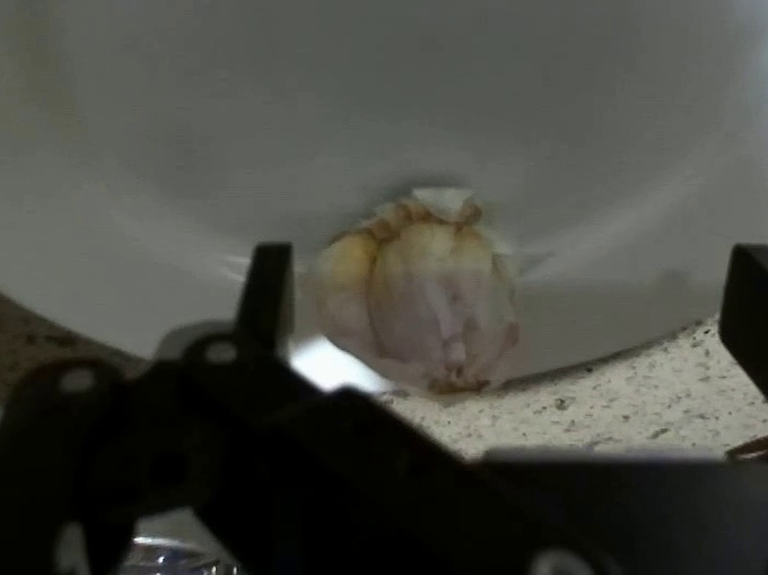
1. Let me check the distance from the garlic seen at (x=426, y=303) to the white plate seen at (x=415, y=10). Use cm. Number only.
6.6
2. How wide should I open the fingers to get around the garlic (cm)? Number only.
4.5
3. Which lies at the greater depth: the white plate or the garlic?
garlic
